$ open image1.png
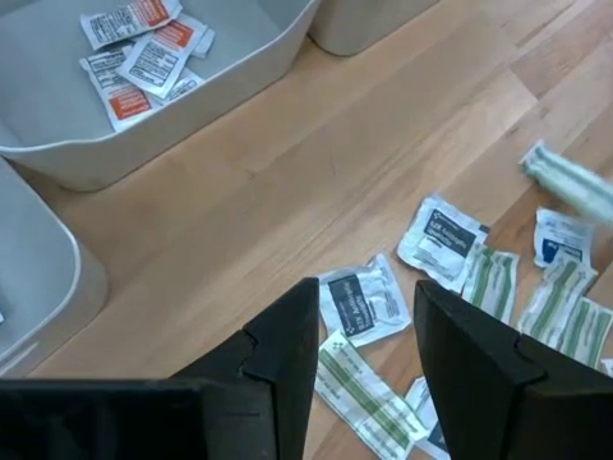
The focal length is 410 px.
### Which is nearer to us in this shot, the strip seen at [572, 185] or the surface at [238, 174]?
surface at [238, 174]

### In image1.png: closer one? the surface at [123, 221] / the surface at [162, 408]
surface at [162, 408]

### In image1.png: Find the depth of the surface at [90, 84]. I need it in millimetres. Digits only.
261

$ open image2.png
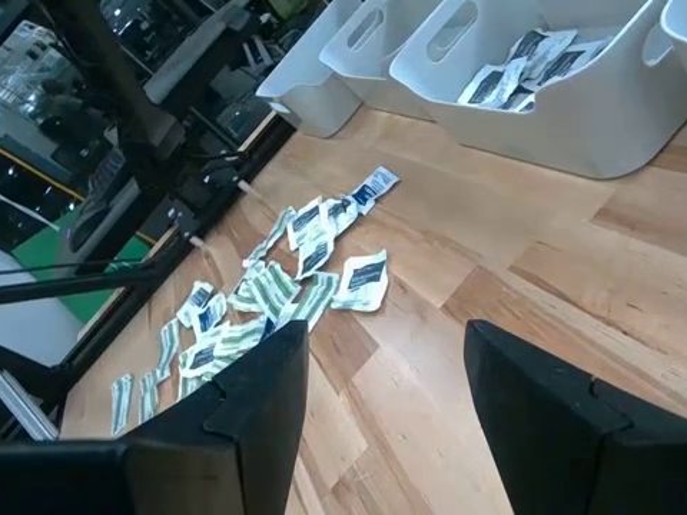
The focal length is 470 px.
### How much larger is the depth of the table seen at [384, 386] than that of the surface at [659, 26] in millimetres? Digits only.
81

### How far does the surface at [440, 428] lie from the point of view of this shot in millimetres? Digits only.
246

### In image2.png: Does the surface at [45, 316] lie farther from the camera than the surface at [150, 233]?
Yes.

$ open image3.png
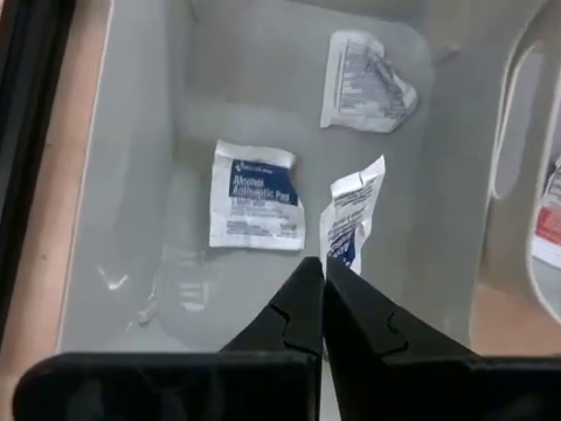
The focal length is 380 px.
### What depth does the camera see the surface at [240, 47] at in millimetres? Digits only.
190

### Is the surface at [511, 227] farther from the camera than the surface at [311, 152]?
No.

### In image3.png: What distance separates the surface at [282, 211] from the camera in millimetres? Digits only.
187

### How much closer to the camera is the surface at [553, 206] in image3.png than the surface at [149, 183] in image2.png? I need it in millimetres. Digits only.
452

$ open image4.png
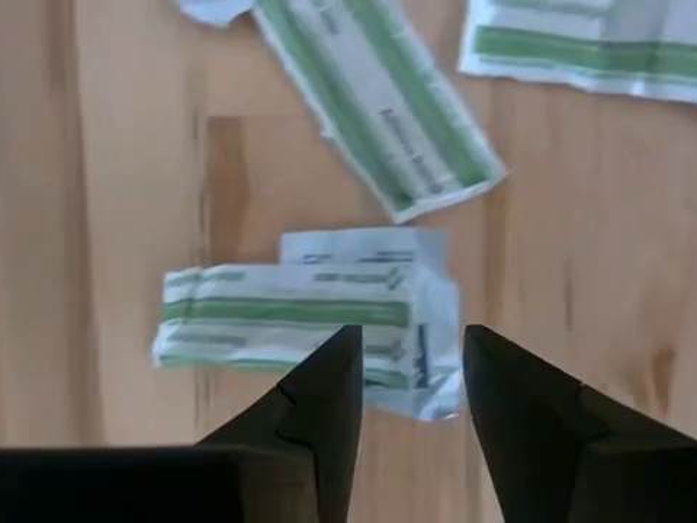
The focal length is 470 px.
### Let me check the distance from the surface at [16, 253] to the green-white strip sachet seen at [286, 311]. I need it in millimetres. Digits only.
102

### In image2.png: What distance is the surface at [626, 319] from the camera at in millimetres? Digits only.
213

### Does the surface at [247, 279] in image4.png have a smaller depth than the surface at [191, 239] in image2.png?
Yes.

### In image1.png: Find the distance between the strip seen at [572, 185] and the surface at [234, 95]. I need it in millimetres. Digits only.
262

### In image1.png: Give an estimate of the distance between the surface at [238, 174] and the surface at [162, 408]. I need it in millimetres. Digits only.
241

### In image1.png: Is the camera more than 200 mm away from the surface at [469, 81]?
Yes.

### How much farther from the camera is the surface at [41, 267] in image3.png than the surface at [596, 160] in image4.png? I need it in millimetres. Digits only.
72

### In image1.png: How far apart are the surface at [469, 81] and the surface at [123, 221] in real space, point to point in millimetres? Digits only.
272

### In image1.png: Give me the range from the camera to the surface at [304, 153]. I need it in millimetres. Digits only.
280

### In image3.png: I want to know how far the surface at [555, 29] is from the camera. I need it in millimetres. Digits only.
124

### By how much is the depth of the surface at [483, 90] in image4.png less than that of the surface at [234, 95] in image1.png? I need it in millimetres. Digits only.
142

